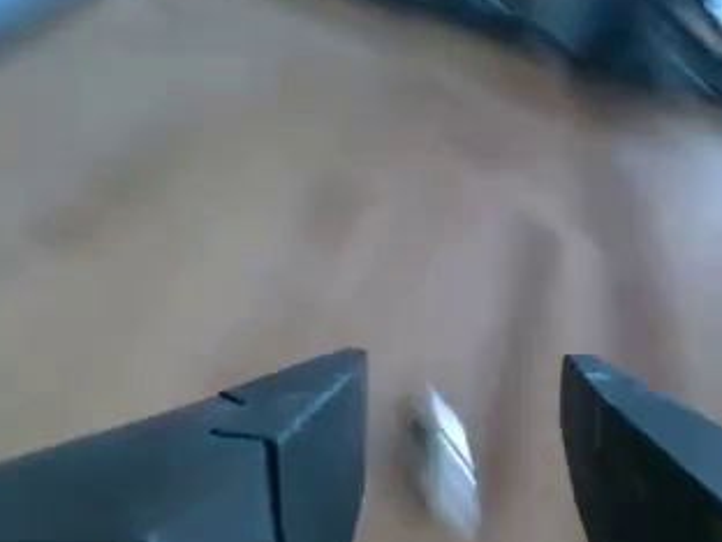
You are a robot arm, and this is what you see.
Input: I'm wondering whether the loose bottle at [443, 459] is less wide than 10 millimetres. Return JSON.
Output: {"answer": false}
Input: I want to know how far the loose bottle at [443, 459] is from the camera. I need it in mm. Return JSON.
Output: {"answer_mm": 286}
